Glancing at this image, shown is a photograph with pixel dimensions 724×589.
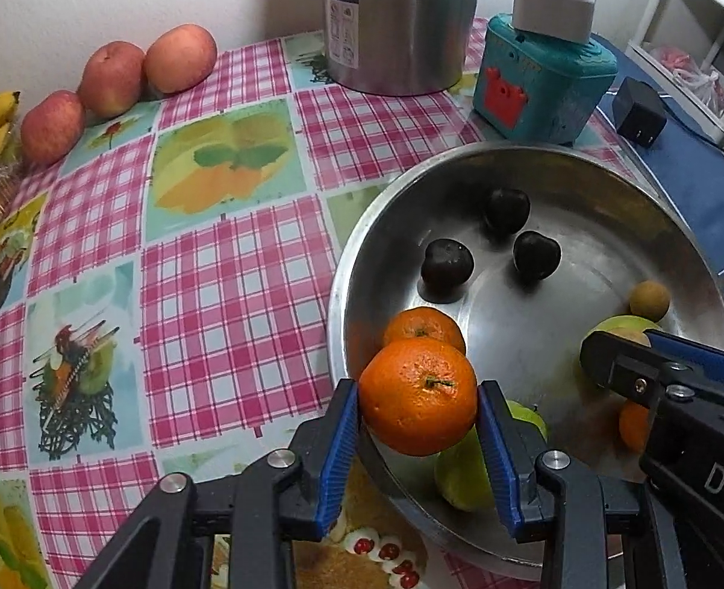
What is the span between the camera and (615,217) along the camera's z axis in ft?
0.639

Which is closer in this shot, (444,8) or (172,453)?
(172,453)

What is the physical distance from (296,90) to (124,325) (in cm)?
22.7

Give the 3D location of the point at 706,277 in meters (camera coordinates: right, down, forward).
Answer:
(0.211, -0.010, 0.154)

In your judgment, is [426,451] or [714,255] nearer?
[426,451]

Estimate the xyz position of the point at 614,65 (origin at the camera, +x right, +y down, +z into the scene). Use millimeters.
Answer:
(163, -156, 169)

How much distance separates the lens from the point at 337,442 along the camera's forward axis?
0.293 ft

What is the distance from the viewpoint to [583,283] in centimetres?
19.0

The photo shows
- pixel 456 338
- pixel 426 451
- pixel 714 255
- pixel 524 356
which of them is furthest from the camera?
pixel 714 255

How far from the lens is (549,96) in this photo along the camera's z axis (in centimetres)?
18.5

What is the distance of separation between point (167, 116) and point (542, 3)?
0.306 metres

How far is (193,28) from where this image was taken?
255mm

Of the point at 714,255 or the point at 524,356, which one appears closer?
the point at 524,356

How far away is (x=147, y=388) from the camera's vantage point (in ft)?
0.569

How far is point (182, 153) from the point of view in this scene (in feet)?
0.806

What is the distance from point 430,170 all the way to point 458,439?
0.137 metres

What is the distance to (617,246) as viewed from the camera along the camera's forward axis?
19.6 cm

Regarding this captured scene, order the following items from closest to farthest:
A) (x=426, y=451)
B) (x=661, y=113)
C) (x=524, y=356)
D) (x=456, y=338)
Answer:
(x=426, y=451), (x=456, y=338), (x=524, y=356), (x=661, y=113)

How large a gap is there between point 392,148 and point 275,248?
0.105 m

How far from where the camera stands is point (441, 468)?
12.9cm

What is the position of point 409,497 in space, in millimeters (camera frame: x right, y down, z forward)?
(15, 75, 121)

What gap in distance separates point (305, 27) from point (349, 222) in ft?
0.938

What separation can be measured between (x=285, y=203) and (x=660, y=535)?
0.231 metres
